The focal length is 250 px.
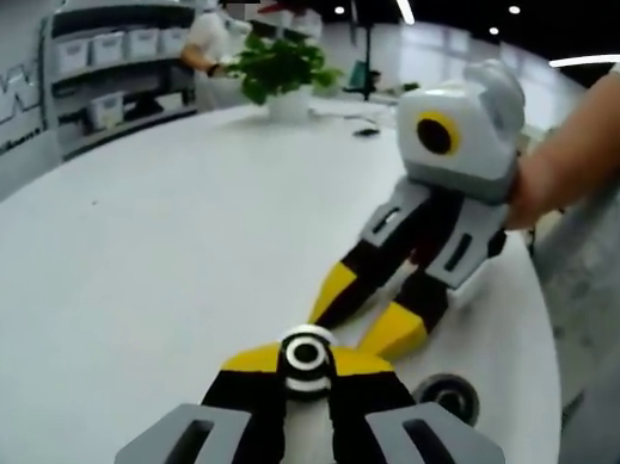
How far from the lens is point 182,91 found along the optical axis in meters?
2.227

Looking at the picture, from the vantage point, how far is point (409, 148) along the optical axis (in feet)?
0.474

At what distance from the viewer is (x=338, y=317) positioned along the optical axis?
0.154m

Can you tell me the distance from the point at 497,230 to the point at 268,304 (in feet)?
0.509

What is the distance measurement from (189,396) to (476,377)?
174 millimetres

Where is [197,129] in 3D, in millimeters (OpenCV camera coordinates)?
(-370, -340, 734)

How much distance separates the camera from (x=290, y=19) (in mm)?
2828

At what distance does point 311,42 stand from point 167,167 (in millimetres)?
4617

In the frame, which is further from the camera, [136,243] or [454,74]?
[454,74]

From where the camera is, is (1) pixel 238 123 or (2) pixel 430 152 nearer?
(2) pixel 430 152

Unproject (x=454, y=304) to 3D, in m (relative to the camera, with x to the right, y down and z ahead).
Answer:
(0.114, 0.057, 0.171)

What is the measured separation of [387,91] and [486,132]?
184.69 inches

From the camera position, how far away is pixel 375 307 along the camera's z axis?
17.2 centimetres

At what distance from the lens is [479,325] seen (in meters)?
0.153

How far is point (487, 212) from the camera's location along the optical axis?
0.123 metres

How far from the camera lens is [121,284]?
171mm
